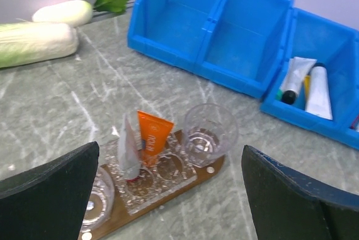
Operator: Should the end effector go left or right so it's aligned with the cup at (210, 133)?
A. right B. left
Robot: A
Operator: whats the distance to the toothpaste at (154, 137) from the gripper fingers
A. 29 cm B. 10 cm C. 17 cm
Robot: C
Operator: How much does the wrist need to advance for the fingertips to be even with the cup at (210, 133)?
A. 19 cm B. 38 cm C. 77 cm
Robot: A
